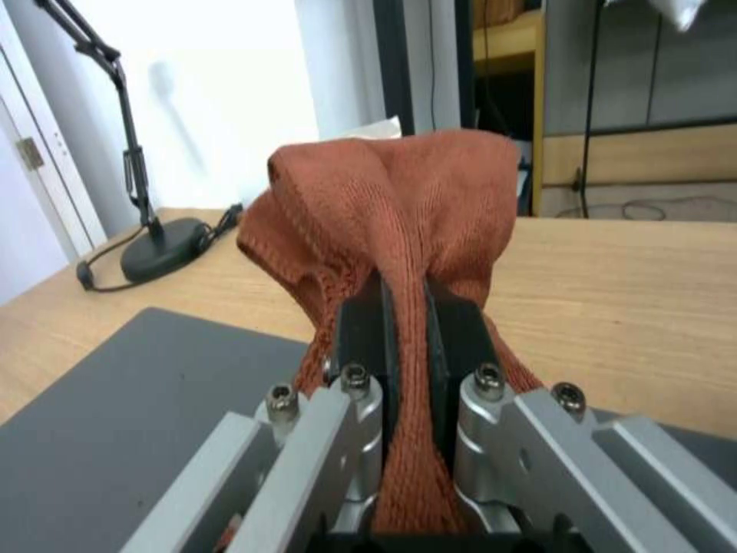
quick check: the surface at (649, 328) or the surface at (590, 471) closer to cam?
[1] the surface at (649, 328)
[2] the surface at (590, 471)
2
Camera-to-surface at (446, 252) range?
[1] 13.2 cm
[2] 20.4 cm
1
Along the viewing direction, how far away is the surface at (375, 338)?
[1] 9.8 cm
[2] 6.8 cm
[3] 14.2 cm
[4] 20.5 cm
1
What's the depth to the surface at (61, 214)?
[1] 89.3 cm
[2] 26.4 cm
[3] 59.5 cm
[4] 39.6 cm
1
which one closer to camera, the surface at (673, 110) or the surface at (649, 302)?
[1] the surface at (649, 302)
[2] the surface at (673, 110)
1
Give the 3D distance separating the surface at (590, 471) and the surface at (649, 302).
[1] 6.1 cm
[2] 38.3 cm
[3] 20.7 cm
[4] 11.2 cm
2
